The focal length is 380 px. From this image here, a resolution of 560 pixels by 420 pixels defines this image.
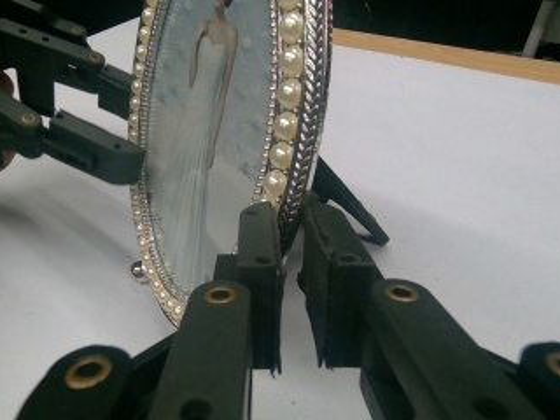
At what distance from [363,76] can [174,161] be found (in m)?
0.263

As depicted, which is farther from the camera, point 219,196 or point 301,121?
point 219,196

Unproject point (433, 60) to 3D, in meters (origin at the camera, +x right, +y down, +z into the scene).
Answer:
(0.166, -0.163, 0.423)

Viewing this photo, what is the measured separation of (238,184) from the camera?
0.128m

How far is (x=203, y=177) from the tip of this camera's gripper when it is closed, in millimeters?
54

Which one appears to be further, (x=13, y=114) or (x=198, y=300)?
(x=13, y=114)

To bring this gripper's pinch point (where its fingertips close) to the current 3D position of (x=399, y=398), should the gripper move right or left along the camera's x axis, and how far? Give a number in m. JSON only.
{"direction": "right", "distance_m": 0.019}

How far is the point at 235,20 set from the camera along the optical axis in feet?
0.406

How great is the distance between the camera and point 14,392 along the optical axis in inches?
6.41

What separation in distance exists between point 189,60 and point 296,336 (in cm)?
13.2

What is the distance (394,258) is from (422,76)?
0.228 m

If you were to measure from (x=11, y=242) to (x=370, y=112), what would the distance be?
0.281 meters

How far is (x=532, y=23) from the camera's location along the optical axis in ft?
4.661

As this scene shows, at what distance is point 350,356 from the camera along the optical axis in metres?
0.079

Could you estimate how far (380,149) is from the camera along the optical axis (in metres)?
0.284

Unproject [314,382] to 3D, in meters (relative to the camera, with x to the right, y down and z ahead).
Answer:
(0.014, 0.074, 0.163)

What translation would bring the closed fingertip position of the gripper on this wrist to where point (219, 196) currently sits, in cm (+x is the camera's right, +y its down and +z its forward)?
(-2.4, -1.1, 2.8)

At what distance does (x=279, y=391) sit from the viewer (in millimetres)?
161

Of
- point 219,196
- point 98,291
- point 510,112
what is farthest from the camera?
point 510,112

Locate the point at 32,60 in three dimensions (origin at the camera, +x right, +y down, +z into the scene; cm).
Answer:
(-12.8, -7.8, 18.8)

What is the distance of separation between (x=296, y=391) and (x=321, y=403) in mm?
11

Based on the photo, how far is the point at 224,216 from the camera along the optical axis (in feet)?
0.455

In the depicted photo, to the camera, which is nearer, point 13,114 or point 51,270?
point 13,114

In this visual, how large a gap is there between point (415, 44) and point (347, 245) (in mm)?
458

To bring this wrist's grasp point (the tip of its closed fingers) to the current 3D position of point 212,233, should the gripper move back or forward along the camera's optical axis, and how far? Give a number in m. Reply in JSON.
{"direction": "forward", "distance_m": 0.034}

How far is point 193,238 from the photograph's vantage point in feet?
0.523

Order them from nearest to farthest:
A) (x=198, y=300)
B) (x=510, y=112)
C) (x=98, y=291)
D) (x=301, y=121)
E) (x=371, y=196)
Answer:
(x=198, y=300) → (x=301, y=121) → (x=98, y=291) → (x=371, y=196) → (x=510, y=112)
